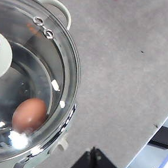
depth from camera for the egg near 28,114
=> 356 mm
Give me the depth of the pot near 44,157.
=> 375 mm
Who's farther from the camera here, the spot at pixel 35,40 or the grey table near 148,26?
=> The grey table near 148,26
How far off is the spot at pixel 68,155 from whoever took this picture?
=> 450 mm
